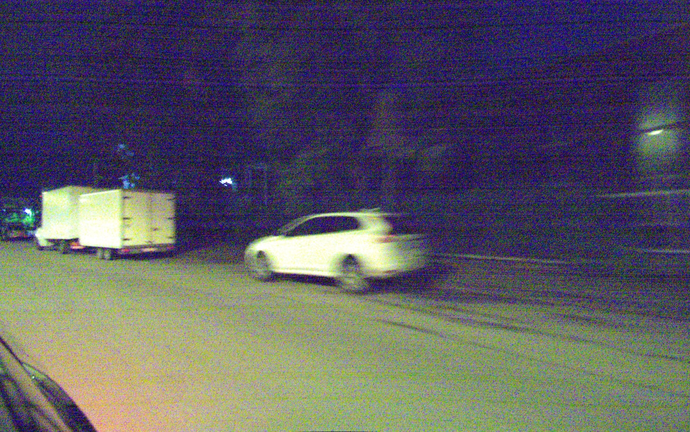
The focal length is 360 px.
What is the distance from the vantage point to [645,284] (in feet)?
22.3

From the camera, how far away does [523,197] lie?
9.30 metres

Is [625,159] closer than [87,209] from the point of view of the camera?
Yes

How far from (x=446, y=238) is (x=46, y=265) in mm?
14311

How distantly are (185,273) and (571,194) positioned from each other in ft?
34.5

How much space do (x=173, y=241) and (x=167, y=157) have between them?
18.2 ft

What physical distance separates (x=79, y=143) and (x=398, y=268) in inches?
1029

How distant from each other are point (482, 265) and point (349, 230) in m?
4.39

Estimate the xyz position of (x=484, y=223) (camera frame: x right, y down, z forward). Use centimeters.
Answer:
(405, 24, 999)

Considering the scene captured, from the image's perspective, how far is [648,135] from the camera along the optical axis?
12625mm

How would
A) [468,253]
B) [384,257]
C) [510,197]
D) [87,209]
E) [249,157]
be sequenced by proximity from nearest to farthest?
[384,257], [510,197], [468,253], [87,209], [249,157]

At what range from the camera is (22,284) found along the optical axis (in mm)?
9095

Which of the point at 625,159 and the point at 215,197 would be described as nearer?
the point at 625,159

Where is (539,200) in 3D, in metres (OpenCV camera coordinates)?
(5.03, -0.34, 9.03)

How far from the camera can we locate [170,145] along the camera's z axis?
18.4 m

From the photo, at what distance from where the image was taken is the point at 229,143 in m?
21.3

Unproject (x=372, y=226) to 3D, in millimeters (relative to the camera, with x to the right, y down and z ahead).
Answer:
(650, 230, 7087)

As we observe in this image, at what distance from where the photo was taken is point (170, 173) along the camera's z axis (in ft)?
61.2

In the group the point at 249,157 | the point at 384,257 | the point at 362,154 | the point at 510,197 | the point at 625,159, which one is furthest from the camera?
the point at 249,157

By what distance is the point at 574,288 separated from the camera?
6.81 metres

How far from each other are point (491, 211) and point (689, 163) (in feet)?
25.8

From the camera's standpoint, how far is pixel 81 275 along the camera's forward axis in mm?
10542

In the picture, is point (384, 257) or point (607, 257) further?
point (607, 257)
